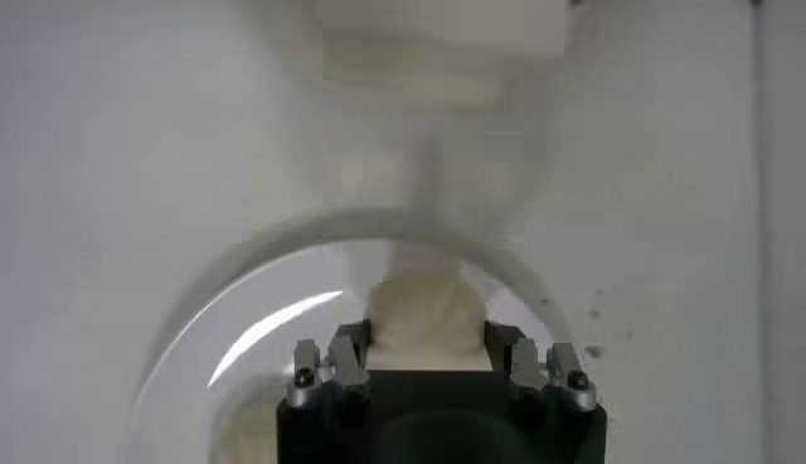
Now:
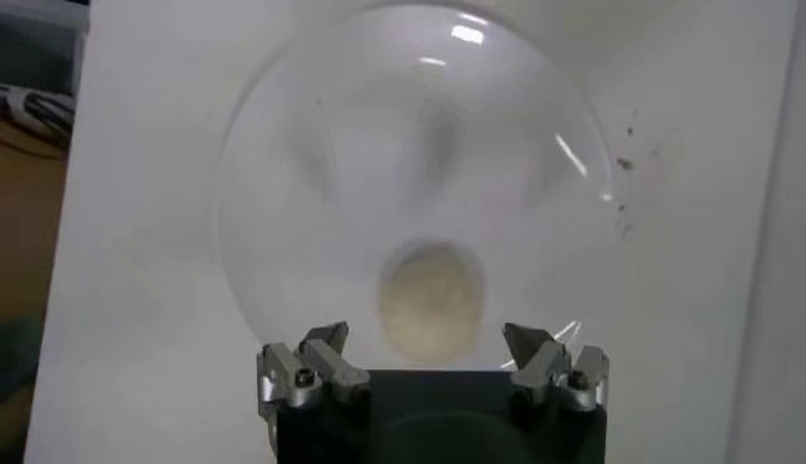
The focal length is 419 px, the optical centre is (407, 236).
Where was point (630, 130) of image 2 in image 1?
[595, 313]
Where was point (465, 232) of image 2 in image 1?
out of view
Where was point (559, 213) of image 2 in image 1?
hidden
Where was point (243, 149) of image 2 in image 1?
[150, 432]
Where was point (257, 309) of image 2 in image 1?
out of view
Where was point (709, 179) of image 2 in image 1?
[693, 350]
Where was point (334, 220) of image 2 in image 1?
out of view
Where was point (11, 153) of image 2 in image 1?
out of view
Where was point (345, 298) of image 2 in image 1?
out of view
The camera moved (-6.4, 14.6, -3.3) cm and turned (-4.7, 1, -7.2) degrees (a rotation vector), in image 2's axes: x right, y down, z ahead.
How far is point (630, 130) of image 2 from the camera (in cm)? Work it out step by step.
In image 1: (595, 313)
Lens distortion: small
Corrected for the turn = (595, 313) rotated by (4.7, -1, 7.2) degrees = (575, 299)
Disparity in y = 299 - 130 = 169 px
Pixels from centre = 299 - 236 = 63 px
Depth = (focal length × move down - pixels from centre × move ahead) / disparity = (419 × 14.6 - 63 × (-3.3)) / 169 = (6117.4 - (-207.9)) / 169 = 6325.3 / 169 = 37.4 cm
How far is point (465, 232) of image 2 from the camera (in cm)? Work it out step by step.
In image 1: out of view, so can't triangulate
Estimated depth ≈ 35.0 cm
